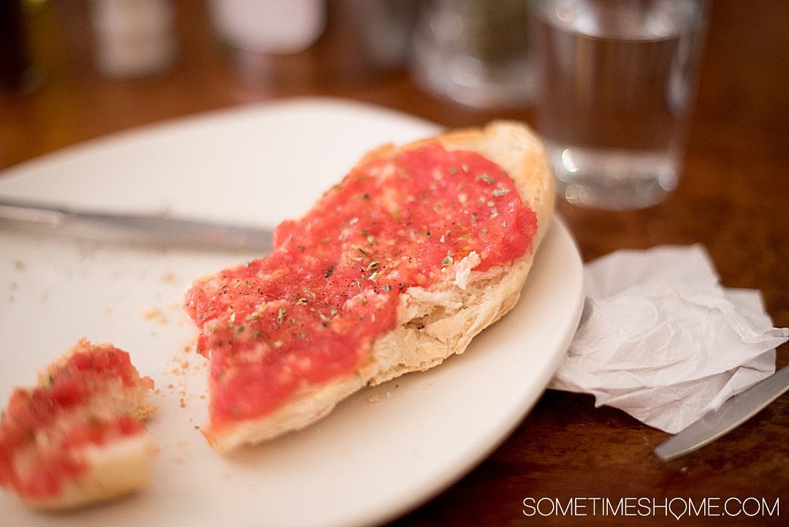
1. How far away does the toasted bread slice located at (417,305) sit from the point where this was shot?
13.5 in
2. Less than 7.3 in from the camera: is that where the surface at (663,86) is? Reply YES or NO.
NO
3. What's the camera's distance to the surface at (150,312)?
14.8 in
4. Ranking the surface at (682,376) and the surface at (266,183) by distance from the camera, which comes out farther?
the surface at (266,183)
5. Roughly how far is the toasted bread slice located at (417,305) from the surface at (266,183) in the actual scene?
4.9 in
